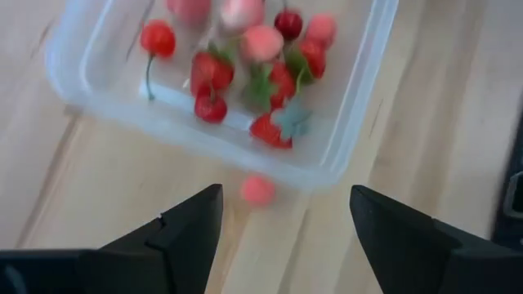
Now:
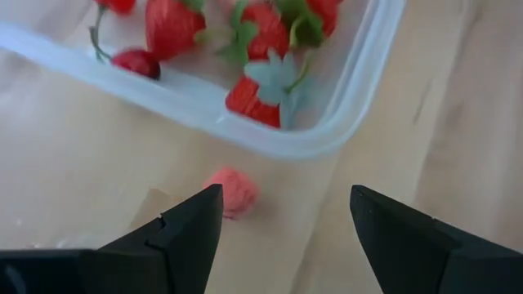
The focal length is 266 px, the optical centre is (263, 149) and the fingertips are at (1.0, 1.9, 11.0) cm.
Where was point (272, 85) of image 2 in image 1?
[287, 124]
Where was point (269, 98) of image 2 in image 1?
[285, 135]
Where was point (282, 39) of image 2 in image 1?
[291, 89]
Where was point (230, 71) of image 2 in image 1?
[251, 105]
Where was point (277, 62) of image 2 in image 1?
[289, 107]
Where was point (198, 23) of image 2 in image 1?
[231, 75]
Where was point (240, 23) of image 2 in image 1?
[265, 80]
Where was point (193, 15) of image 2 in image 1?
[228, 70]
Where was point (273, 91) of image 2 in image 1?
[287, 128]
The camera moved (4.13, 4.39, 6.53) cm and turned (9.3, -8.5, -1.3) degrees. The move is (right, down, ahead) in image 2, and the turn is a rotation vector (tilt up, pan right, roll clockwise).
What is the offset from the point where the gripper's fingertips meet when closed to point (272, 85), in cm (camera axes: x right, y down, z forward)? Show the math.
Same point in image 1: (287, 124)
Lens distortion: small
Without the rotation = (287, 124) rotated by (-9.3, 8.5, 1.3) degrees = (328, 168)
Disparity in y = 168 - 85 = 83 px
Pixels from centre = 168 - 149 = 19 px
Depth = (focal length * move down - pixels from centre * move ahead) / disparity = (266 * 4.39 - 19 * 6.53) / 83 = (1167.74 - 124.07) / 83 = 1043.67 / 83 = 12.6 cm
Right of the camera = (x - centre x) * depth / focal length = (272 - 263) * 12.6 / 266 = 0.4 cm
Down from the camera = (y - centre y) * depth / focal length = (85 - 149) * 12.6 / 266 = -3.0 cm
From the fingertips = (right, down, depth) - fingertips = (0.4, -3.0, 12.6) - (1.0, 1.9, 11.0) = (-0.6, -4.9, 1.6) cm
If I closed now, would that point be between the fingertips? no
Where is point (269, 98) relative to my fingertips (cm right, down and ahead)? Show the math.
Same point in image 1: (285, 135)
Lens distortion: small
Without the rotation = (285, 135) rotated by (-9.3, 8.5, 1.3) degrees = (326, 180)
Disparity in y = 180 - 98 = 82 px
Pixels from centre = 180 - 149 = 31 px
Depth = (focal length * move down - pixels from centre * move ahead) / disparity = (266 * 4.39 - 31 * 6.53) / 82 = (1167.74 - 202.43) / 82 = 965.31 / 82 = 11.8 cm
Right of the camera = (x - centre x) * depth / focal length = (269 - 263) * 11.8 / 266 = 0.3 cm
Down from the camera = (y - centre y) * depth / focal length = (98 - 149) * 11.8 / 266 = -2.3 cm
From the fingertips = (right, down, depth) - fingertips = (0.3, -2.3, 11.8) - (1.0, 1.9, 11.0) = (-0.7, -4.2, 0.8) cm
If I closed now, would that point be between the fingertips? no
